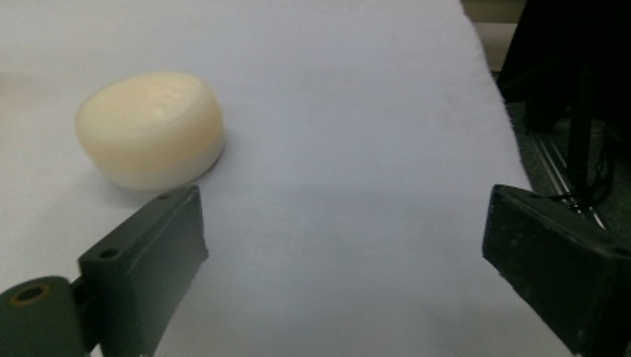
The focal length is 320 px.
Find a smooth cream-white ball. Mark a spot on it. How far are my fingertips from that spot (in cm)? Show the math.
Where the fingertips would meet: at (340, 197), depth ≈ 11.2 cm
Smooth cream-white ball: at (148, 122), depth ≈ 14.0 cm
Forward = object depth − fingertip depth = 14.0 − 11.2 = 2.8 cm
Right of the fingertips ≈ -8.1 cm
Down from the fingertips ≈ -3.1 cm
Distance = √(forward² + right² + down²) = √(2.8² + (-8.1)² + (-3.1)²) = 9.1 cm
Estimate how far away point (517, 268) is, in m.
0.079
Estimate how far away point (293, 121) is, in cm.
19.9
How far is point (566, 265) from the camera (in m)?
0.065
